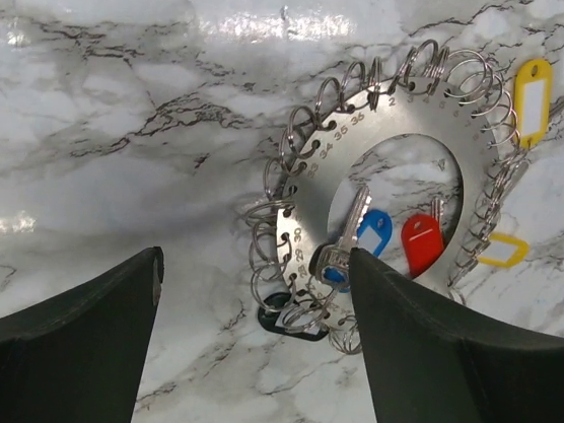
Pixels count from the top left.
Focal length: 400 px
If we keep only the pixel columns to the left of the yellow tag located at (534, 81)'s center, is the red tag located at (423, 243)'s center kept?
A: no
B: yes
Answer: B
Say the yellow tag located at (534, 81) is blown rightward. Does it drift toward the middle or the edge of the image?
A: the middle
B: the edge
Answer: B
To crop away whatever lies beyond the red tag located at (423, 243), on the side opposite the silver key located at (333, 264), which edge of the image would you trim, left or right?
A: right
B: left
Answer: A
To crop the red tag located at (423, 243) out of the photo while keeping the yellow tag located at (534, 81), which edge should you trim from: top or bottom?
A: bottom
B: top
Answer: A
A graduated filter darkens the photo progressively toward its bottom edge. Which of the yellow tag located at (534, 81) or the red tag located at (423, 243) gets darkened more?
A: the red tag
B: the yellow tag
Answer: A
